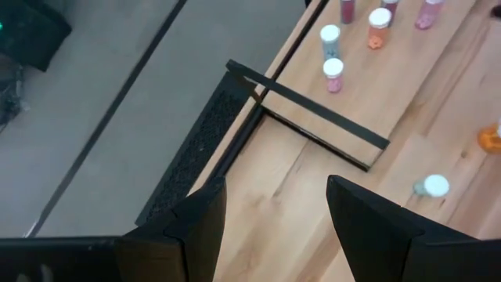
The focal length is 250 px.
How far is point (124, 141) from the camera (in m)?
1.660
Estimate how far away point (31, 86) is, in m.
2.130
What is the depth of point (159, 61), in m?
1.732
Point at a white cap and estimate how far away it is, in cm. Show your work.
Position in the image: (380, 16)
Edge pixels: (369, 18), (391, 18)
Apparent size = 391 - 369 = 22 px
Actual size ≈ 2.8 cm
Distance = focal length * actual size / apparent size = 250 * 2.8 / 22 = 31.8 cm
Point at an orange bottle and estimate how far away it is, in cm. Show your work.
Position in the image: (489, 134)
Edge pixels: (489, 127), (489, 153)
Apparent size = 153 - 127 = 26 px
Actual size ≈ 3.6 cm
Distance = focal length * actual size / apparent size = 250 * 3.6 / 26 = 34.6 cm
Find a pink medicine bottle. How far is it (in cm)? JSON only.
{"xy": [333, 65], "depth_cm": 34.3}
